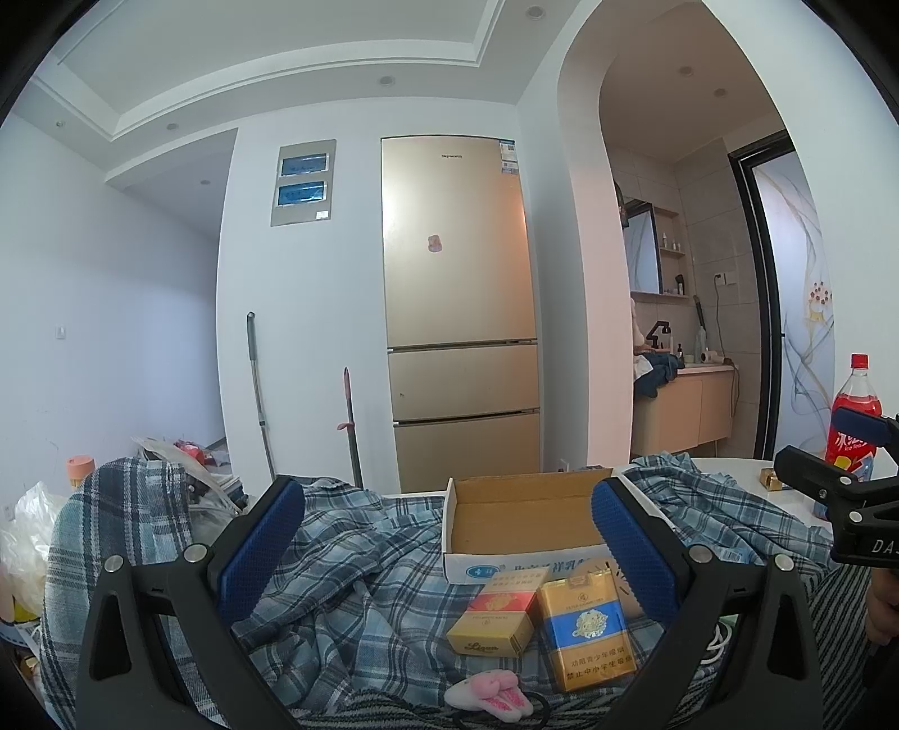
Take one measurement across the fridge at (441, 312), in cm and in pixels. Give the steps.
True span ~ 51.5 cm
Edges: (386, 315), (533, 309)
Apparent span = sqrt((533 - 386)**2 + (315 - 309)**2) = 147 px
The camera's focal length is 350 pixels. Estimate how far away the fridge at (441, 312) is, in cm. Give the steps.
Distance = focal length * true span / apparent span = 350 * 51.5 / 147 = 122.6 cm
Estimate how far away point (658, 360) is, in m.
1.362
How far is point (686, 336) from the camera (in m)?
1.861
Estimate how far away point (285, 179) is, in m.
1.475
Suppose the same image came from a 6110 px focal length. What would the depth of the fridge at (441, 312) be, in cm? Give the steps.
Distance = focal length * true span / apparent span = 6110 * 51.5 / 147 = 2140.6 cm
